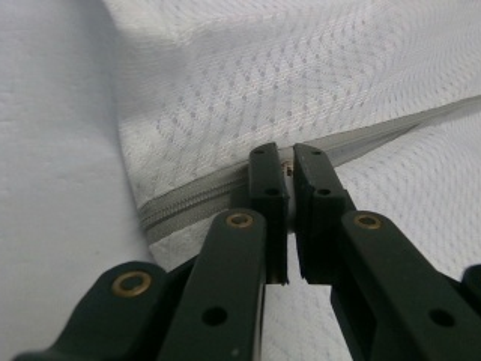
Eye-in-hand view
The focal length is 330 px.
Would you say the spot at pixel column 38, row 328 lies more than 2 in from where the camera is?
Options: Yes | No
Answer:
Yes
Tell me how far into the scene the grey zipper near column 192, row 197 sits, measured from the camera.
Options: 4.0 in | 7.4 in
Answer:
4.0 in
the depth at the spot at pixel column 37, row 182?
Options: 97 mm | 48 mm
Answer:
97 mm
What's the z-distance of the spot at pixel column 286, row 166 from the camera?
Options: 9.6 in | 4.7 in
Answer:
4.7 in
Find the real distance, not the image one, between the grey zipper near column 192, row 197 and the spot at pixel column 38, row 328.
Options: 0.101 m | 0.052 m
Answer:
0.052 m
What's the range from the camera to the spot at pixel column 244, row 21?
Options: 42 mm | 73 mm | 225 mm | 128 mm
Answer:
128 mm
